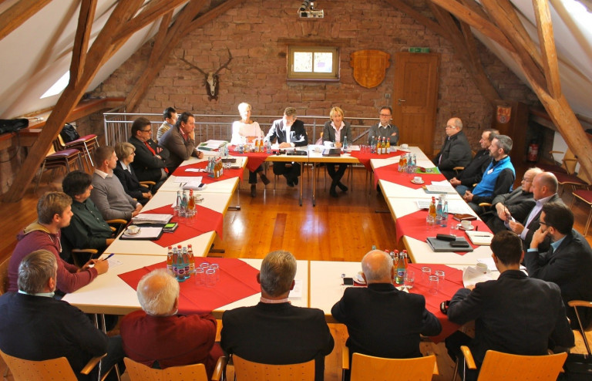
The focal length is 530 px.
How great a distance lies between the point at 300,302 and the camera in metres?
3.34

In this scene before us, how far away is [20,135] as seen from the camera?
7617mm

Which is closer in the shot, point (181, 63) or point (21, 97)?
point (21, 97)

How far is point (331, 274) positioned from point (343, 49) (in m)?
7.38

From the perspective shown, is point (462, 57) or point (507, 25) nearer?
point (507, 25)

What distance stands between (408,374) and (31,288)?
1.97 metres

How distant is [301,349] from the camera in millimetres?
2727

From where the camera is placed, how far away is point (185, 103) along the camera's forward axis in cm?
1066

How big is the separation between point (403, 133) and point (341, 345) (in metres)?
7.03

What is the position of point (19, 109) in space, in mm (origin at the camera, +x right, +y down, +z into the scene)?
(-4078, -1189, 7883)

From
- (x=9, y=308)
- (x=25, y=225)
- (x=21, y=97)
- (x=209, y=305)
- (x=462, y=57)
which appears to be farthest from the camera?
(x=462, y=57)

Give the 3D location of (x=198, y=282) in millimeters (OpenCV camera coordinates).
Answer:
(-646, 611, 3541)

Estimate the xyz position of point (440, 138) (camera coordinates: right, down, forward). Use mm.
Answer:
(2875, -1035, 10625)

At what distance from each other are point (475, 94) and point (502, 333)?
831 centimetres

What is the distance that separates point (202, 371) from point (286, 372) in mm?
413

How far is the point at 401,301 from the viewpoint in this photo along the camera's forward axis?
2.86m

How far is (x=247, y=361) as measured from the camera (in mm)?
2666

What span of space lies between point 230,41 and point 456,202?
6.61m

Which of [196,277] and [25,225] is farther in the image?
[25,225]

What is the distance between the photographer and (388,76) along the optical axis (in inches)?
409

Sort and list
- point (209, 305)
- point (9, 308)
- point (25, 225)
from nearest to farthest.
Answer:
point (9, 308) → point (209, 305) → point (25, 225)

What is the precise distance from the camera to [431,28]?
1010cm

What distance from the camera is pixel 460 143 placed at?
693 centimetres
